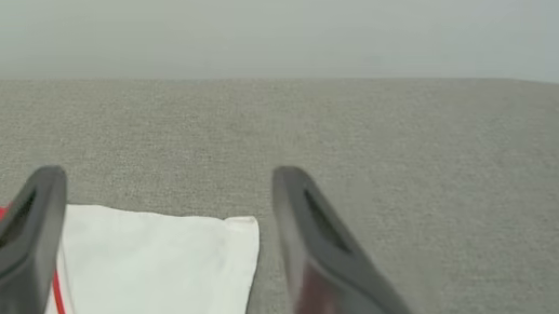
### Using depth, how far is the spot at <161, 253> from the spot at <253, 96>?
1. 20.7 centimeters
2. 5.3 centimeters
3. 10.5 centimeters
1

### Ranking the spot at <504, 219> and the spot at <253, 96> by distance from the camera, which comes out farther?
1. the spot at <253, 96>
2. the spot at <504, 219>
1

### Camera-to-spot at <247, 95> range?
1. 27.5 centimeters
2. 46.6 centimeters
2

